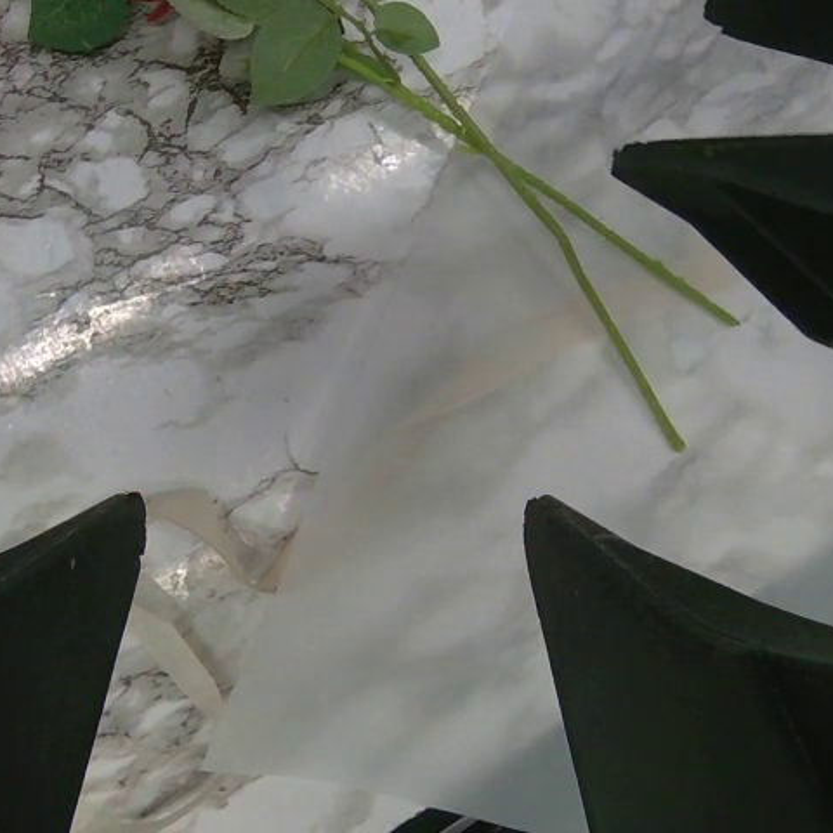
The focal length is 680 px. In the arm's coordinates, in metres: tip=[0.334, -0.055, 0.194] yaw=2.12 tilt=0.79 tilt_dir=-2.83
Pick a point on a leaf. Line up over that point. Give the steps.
Leaf: at (403, 30)
Spot straight below the gripper: (261, 422)
Gap right in the image ≈ 0.057 m
Gap up in the image ≈ 0.163 m
Image right, in the arm's axes = (cos(yaw), sin(yaw)) = (cos(2.12), sin(2.12)) = (-0.522, 0.853)
Image up, in the arm's axes = (-sin(yaw), cos(yaw)) = (-0.853, -0.522)
Move = gap right × image right + gap up × image up = 0.057 × (-0.522, 0.853) + 0.163 × (-0.853, -0.522) = (-0.169, -0.036) m
Target = tip + move = (0.334, -0.055) + (-0.169, -0.036) = (0.165, -0.091) m
Length of the move = √((-0.169)² + (-0.036)²) = 0.173 m
Already lined up (within 0.02 m)? 0.173 ≥ 0.02, so no
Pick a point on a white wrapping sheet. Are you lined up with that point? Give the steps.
White wrapping sheet: at (396, 677)
Spot straight below the gripper: (261, 422)
Gap right in the image ≈ 0.069 m
Gap up in the image ≈ -0.138 m
Image right, in the arm's axes = (cos(yaw), sin(yaw)) = (cos(2.12), sin(2.12)) = (-0.522, 0.853)
Image up, in the arm's axes = (-sin(yaw), cos(yaw)) = (-0.853, -0.522)
Move = gap right × image right + gap up × image up = 0.069 × (-0.522, 0.853) + (-0.138) × (-0.853, -0.522) = (0.082, 0.131) m
Target = tip + move = (0.334, -0.055) + (0.082, 0.131) = (0.416, 0.076) m
Length of the move = √(0.082² + 0.131²) = 0.155 m
Lined up (within 0.02 m)? 0.155 ≥ 0.02, so no
